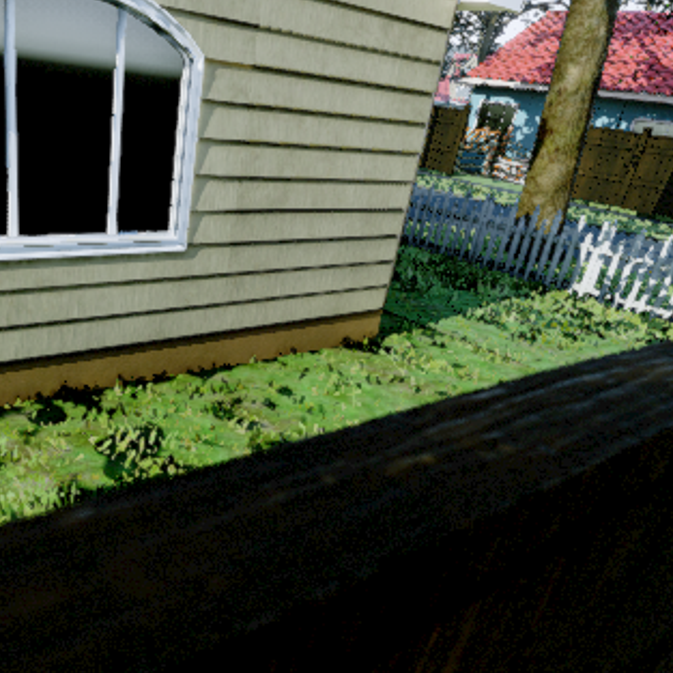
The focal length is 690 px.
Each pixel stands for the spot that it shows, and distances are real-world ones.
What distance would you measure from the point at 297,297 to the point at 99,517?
20.7 feet

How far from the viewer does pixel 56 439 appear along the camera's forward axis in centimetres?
427

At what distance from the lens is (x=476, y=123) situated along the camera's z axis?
36.2 m

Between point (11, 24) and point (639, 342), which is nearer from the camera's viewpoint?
point (11, 24)

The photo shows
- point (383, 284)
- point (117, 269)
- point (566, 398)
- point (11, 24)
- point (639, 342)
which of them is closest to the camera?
point (566, 398)

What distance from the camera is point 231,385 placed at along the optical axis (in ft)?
18.9

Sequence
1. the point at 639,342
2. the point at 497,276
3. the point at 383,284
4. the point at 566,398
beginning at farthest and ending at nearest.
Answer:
the point at 497,276, the point at 639,342, the point at 383,284, the point at 566,398

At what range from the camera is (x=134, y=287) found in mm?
5141

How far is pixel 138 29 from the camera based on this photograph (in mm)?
4648

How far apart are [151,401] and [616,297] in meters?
8.35

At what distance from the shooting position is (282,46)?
5507 millimetres

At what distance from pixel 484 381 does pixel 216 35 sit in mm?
3904

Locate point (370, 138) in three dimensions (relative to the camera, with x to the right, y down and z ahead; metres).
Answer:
(0.23, -1.66, 6.56)

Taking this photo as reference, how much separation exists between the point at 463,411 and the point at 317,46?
227 inches

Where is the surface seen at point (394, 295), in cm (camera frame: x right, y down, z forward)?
(69, -47, 959)

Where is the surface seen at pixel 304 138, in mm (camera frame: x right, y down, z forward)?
(-317, -1544, 5956)

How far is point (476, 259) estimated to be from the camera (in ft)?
42.2

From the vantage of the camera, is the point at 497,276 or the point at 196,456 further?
the point at 497,276

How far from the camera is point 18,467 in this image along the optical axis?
12.6 ft

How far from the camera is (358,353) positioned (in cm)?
716

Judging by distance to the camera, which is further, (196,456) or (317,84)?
(317,84)

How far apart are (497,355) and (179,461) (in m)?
4.53

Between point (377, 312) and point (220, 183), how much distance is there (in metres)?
2.65
